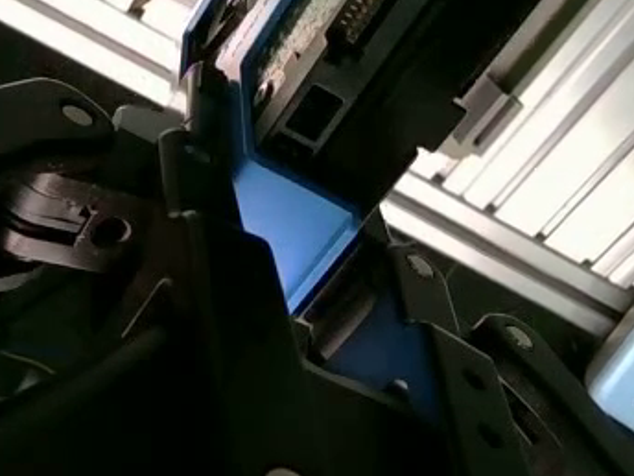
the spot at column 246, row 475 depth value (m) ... 0.066
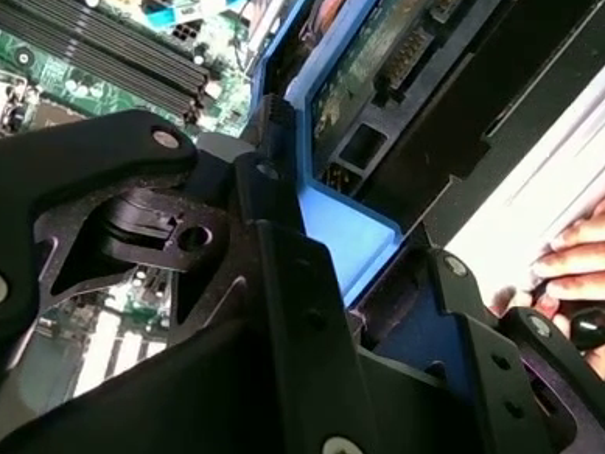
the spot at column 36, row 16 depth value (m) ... 0.336
